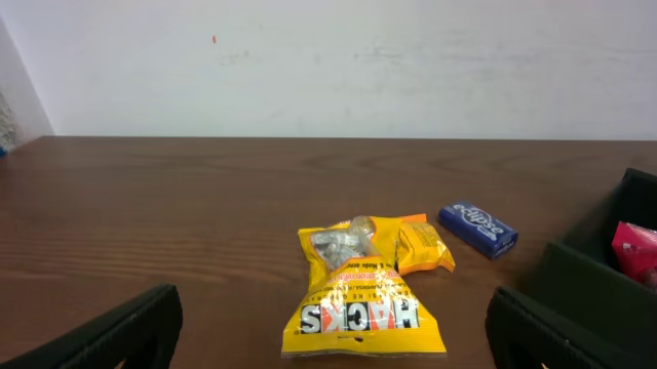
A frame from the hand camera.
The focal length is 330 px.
(1) Would lifting the blue wrapper straight up in the picture leave it on the left side of the image?
Solution: No
(2) If the robot kept only the left half of the image, would the blue wrapper still be visible?
Solution: No
